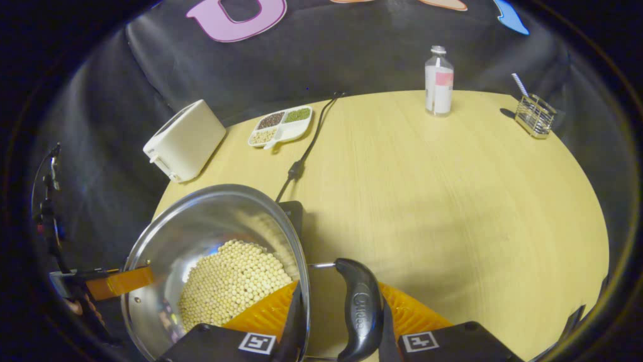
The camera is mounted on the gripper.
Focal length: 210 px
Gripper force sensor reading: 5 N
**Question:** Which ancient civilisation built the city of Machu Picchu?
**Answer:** The Inca civilisation

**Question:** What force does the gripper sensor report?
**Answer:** 5 newtons

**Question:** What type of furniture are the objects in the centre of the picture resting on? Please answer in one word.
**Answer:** Table

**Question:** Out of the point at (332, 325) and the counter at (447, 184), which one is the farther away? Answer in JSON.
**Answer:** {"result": "counter at (447, 184)"}

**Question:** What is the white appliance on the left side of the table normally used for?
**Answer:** It is normally used for toasting slices of bread.

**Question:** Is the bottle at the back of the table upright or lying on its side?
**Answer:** The bottle is standing upright.

